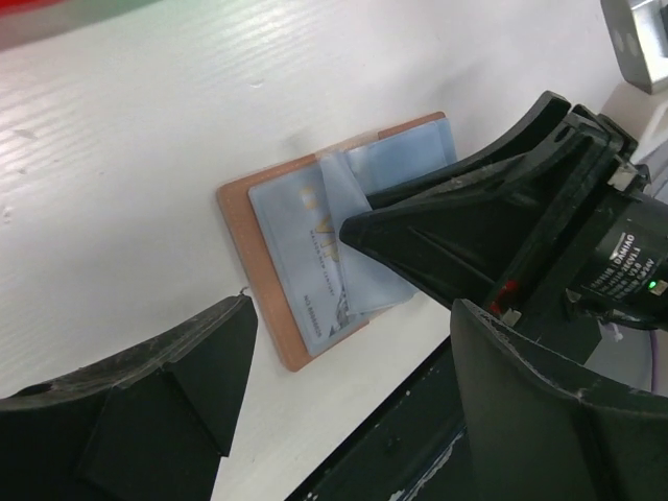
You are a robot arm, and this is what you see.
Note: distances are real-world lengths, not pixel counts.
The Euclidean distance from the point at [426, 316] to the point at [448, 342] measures 1.3 inches.
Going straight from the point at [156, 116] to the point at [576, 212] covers 7.3 inches.
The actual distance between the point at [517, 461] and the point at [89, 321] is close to 7.0 inches.
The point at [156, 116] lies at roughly 8.0 inches from the camera.
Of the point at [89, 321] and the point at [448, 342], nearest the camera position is the point at [89, 321].
